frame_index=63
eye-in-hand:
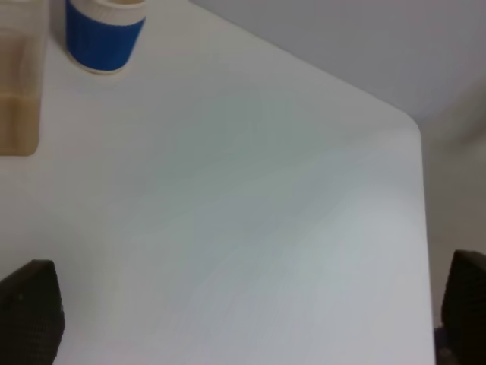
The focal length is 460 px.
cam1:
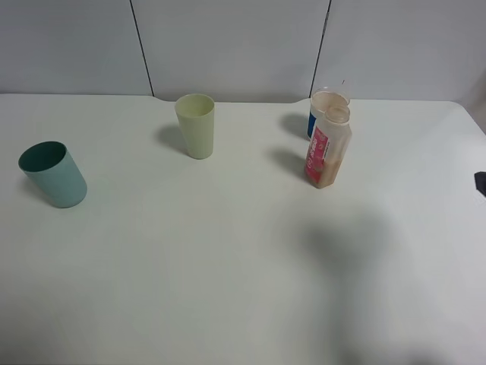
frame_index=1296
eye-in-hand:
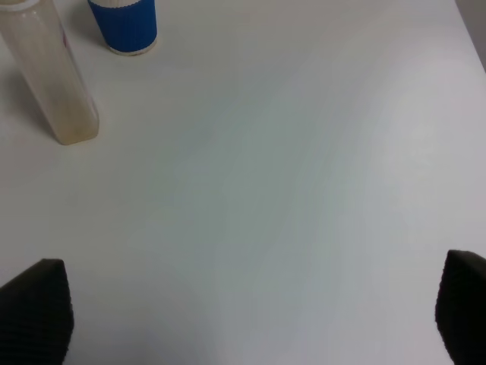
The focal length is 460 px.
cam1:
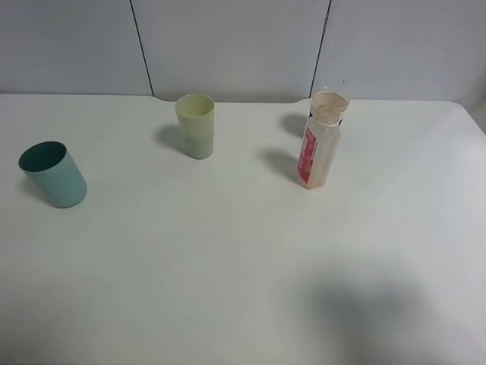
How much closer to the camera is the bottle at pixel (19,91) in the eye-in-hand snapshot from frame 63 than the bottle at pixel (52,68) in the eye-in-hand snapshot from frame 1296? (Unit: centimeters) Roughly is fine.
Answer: 6 cm
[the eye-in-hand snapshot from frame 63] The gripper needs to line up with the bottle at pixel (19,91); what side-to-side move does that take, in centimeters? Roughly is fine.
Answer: left 14 cm
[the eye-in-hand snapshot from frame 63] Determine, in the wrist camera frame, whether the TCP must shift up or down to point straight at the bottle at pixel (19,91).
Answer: up
